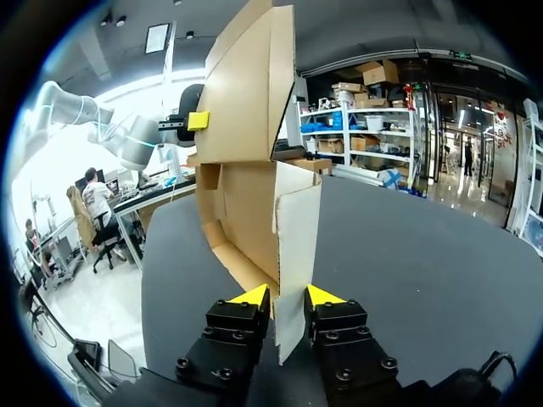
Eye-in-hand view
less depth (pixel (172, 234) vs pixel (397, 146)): pixel (172, 234)
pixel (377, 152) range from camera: 2387 millimeters
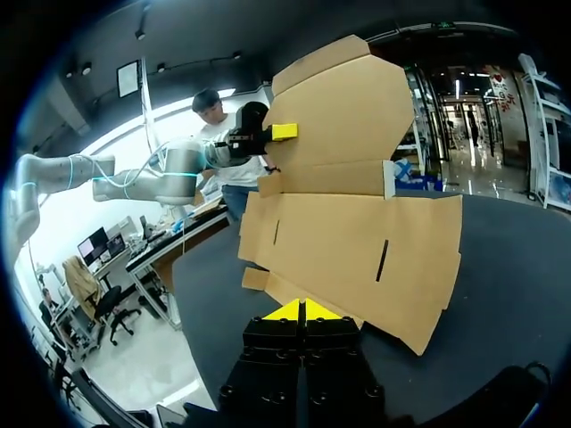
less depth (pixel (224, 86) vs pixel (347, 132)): pixel (347, 132)
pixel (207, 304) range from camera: 320 millimeters
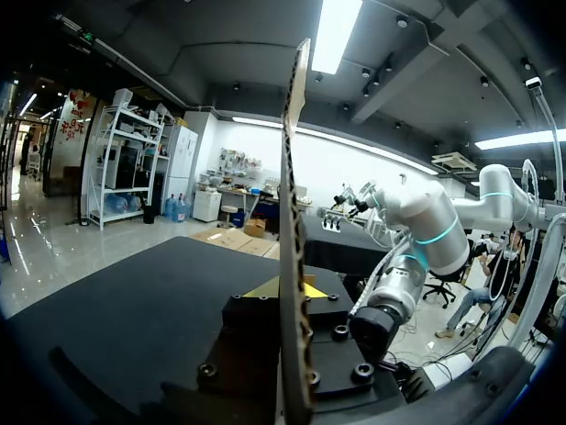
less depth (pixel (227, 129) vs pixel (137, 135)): pixel (137, 135)
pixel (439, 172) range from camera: 4590 millimeters
